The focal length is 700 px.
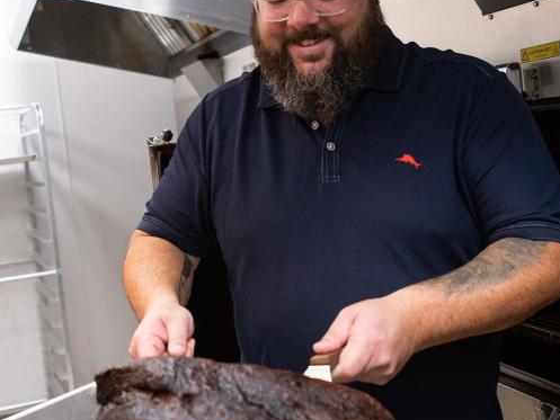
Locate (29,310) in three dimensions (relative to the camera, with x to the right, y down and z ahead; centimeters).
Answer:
(-141, 57, 379)

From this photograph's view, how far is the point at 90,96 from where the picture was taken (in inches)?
153

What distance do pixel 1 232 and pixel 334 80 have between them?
2934 millimetres

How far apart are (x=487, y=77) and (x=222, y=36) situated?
1.86 m

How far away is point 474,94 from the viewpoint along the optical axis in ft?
4.05

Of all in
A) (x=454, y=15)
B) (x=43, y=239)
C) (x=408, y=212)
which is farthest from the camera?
(x=43, y=239)

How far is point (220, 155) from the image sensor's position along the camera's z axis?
1.36m

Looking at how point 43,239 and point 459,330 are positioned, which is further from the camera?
point 43,239

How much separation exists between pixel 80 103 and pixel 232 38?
134 cm

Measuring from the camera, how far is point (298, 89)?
4.18ft

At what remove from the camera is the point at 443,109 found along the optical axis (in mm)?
1231

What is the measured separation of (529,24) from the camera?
5.72 feet

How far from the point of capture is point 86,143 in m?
3.89

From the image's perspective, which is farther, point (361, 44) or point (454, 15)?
point (454, 15)

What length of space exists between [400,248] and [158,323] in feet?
1.37

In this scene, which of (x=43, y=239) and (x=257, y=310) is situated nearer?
(x=257, y=310)

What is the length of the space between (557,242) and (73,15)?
8.03 ft

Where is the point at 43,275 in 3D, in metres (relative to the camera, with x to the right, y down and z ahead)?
(-1.15, 0.32, 3.28)

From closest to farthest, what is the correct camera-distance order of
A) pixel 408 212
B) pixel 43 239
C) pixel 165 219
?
pixel 408 212
pixel 165 219
pixel 43 239

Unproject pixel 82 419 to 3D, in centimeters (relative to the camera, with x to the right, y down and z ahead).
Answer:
(-31, 33, 105)

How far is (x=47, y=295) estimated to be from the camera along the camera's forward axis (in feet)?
12.4

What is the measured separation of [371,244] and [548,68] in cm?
81

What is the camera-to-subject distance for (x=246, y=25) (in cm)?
223
